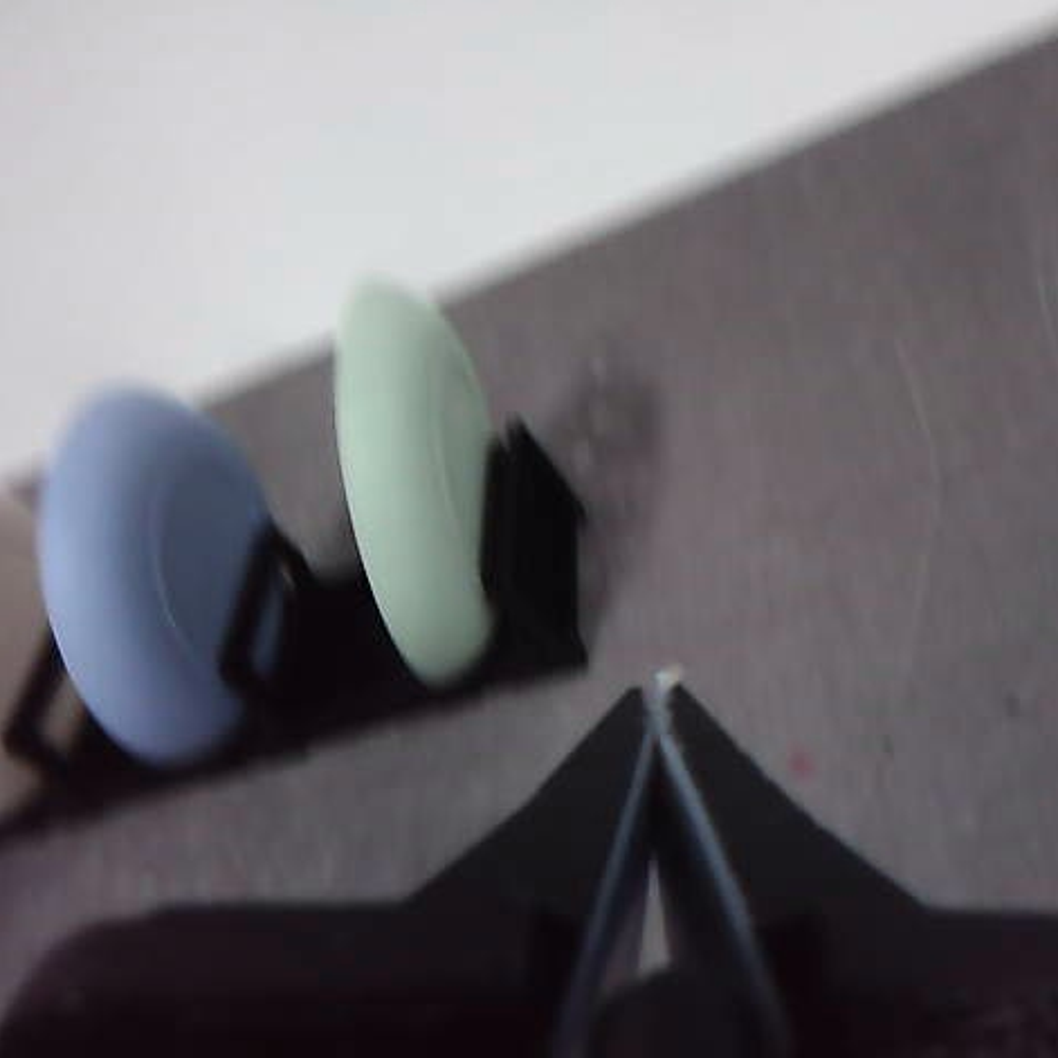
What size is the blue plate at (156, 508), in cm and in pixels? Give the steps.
Real span ≈ 16.8 cm
Edge pixels: (121, 746), (171, 401)
Span in pixels = √((171 − 121)² + (746 − 401)²) = 349 px
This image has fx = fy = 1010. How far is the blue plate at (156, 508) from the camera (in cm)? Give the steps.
Distance from the camera = focal length × real span / span in pixels = 1010 × 16.8 / 349 = 48.6 cm
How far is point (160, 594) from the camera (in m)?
0.468
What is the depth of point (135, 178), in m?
0.752
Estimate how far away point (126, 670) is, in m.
0.445
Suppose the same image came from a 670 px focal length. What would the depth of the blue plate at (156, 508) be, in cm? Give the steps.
Distance from the camera = focal length × real span / span in pixels = 670 × 16.8 / 349 = 32.3 cm
